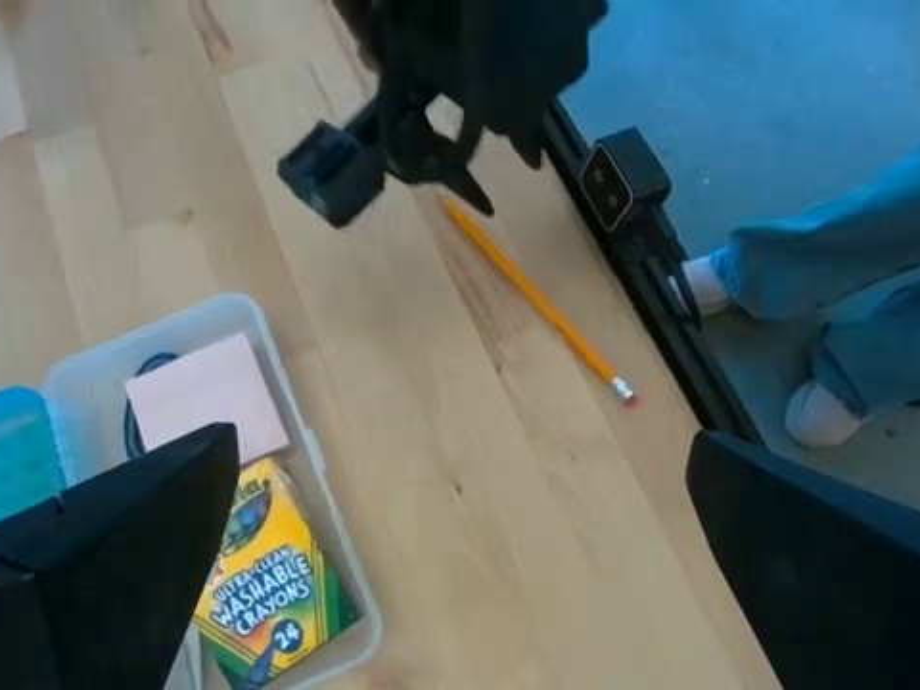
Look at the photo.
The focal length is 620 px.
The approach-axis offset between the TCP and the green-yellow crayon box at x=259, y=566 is 6.4 inches.
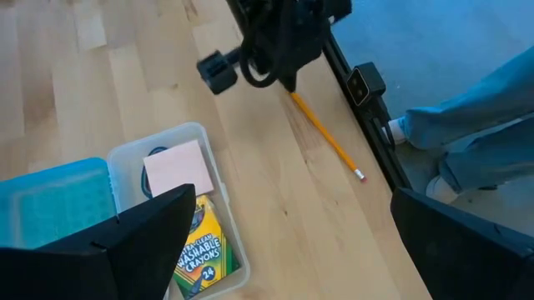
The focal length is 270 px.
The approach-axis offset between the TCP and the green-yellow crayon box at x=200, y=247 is 6.3 inches.
